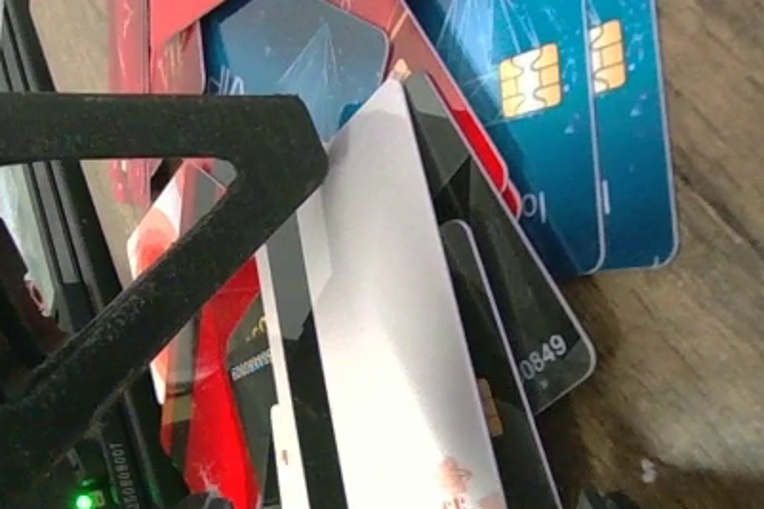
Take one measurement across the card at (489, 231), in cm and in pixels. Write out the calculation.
Actual span: about 5.3 cm
Endpoints: (412, 75), (569, 391)
Apparent span = sqrt((569 - 412)^2 + (391 - 75)^2) = 353 px
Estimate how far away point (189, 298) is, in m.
0.116
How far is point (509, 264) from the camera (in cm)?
10.3
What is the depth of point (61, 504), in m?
0.253
